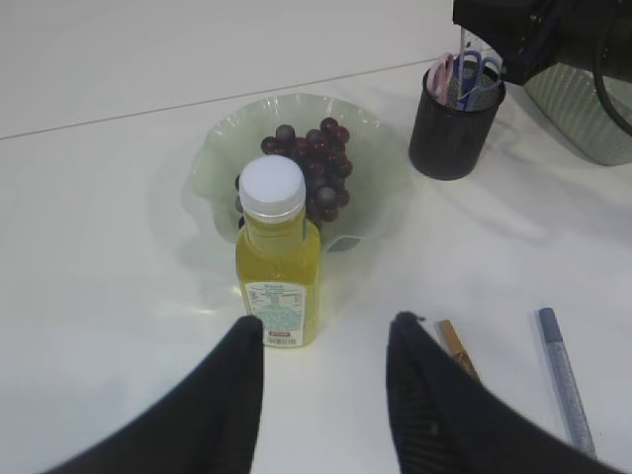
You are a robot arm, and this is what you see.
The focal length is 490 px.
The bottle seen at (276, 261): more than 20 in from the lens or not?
No
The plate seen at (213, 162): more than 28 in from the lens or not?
No
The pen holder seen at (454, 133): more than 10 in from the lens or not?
Yes
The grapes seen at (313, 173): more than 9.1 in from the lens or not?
Yes
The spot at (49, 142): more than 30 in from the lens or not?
No
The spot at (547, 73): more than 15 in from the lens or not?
Yes
